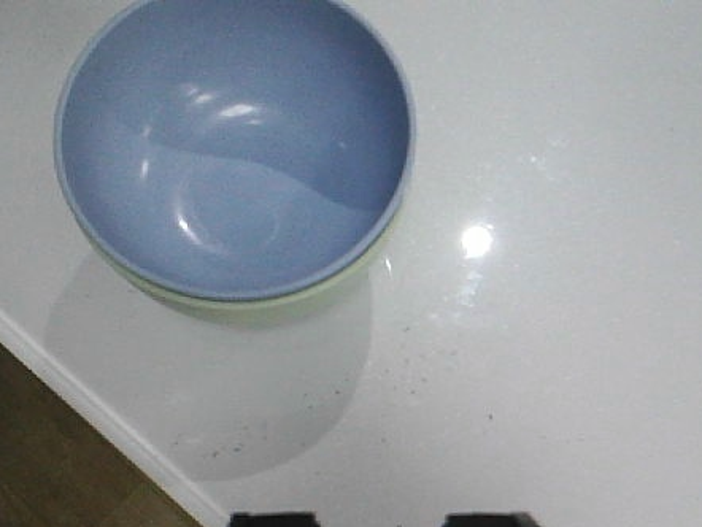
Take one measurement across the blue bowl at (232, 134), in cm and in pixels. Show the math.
Real size ≈ 13.2 cm
Edges: (56, 151), (410, 151)
Size in pixels = 410 − 56 = 354 px
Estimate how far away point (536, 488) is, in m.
0.322
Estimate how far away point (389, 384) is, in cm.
33.7
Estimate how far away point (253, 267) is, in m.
0.338
